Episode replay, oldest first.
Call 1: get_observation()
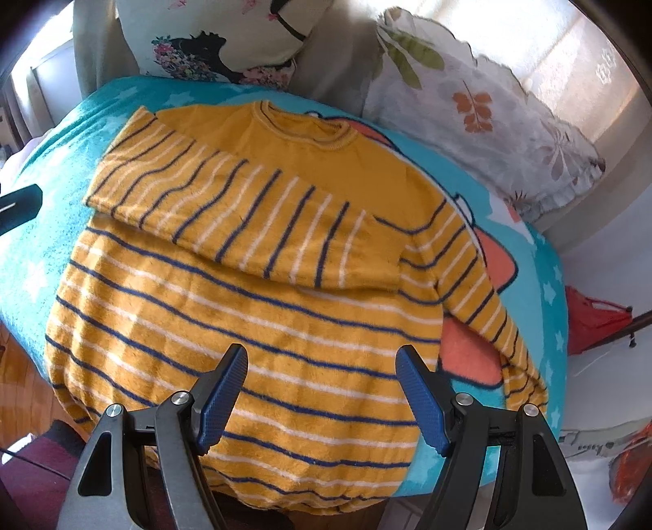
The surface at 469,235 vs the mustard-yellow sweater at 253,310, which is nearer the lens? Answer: the mustard-yellow sweater at 253,310
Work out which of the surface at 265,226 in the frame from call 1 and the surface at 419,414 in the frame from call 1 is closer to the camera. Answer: the surface at 419,414 in the frame from call 1
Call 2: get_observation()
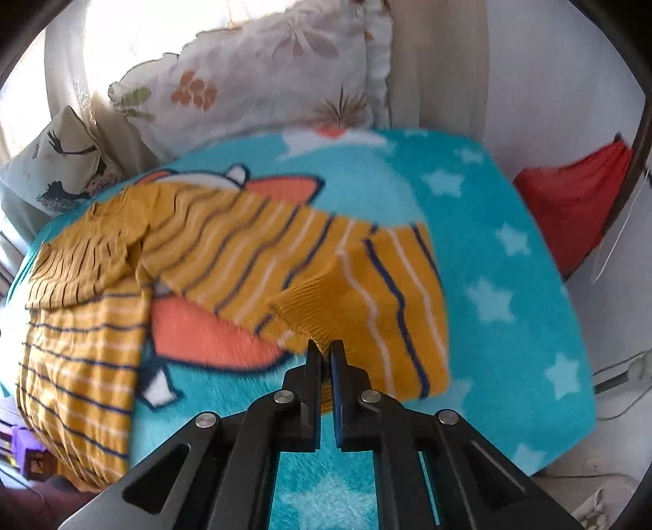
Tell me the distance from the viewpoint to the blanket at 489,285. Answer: 0.200 m
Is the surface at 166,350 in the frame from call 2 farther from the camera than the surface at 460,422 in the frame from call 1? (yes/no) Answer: yes
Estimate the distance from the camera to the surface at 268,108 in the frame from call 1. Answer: 0.293 m
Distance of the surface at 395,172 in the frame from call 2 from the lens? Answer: 0.292 m
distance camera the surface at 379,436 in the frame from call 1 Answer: 0.187 m
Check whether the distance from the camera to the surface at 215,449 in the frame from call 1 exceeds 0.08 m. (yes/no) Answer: yes
